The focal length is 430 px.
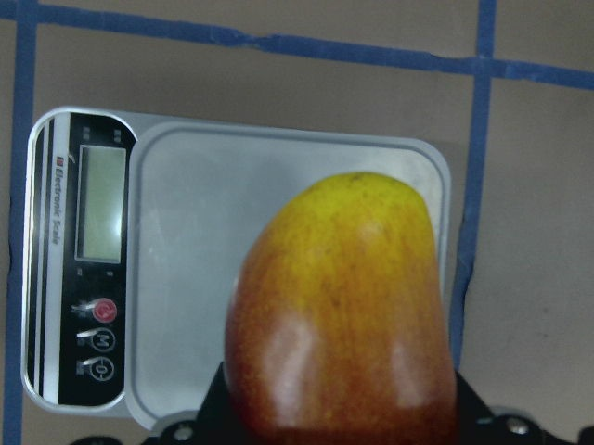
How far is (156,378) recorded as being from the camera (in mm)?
201

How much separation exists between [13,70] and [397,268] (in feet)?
0.708

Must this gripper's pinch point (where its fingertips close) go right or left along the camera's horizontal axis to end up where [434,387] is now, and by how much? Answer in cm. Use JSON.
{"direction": "right", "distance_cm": 3.0}

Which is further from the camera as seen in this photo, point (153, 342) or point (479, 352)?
point (479, 352)

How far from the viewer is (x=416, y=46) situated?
23.4 centimetres

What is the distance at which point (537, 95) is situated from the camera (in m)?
0.241

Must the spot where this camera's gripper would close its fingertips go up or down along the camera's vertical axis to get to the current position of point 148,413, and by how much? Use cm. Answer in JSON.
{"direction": "down", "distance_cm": 3.2}

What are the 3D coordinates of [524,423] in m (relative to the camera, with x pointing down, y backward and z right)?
(0.049, -0.106, 0.056)

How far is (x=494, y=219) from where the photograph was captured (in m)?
0.244

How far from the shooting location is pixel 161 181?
19.4 centimetres

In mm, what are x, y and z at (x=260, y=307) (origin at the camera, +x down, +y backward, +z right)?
(28, -144, -13)

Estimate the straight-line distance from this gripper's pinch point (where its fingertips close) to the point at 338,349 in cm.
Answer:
3.2

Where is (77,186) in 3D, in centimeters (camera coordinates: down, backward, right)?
(-1.8, -20.6, -10.6)

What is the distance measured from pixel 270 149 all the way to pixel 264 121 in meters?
0.041

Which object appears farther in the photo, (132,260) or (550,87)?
(550,87)

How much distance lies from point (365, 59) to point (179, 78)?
0.099m

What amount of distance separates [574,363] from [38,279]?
0.978ft

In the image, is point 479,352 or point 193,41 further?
point 479,352

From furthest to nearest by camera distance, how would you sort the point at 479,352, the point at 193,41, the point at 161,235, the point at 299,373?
1. the point at 479,352
2. the point at 193,41
3. the point at 161,235
4. the point at 299,373

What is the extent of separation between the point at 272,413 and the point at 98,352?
12.0cm

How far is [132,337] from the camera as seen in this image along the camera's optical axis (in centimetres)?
20.0

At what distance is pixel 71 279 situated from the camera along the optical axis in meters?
0.208

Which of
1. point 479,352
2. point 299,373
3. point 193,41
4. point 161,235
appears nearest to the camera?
point 299,373

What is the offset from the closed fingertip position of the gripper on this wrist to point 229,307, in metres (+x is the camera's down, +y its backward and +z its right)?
(-0.026, -0.002, -0.039)

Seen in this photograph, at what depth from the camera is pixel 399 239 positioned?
15.2 cm

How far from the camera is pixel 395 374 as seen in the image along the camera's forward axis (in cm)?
13.4

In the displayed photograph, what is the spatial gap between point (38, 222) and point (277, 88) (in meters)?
0.136
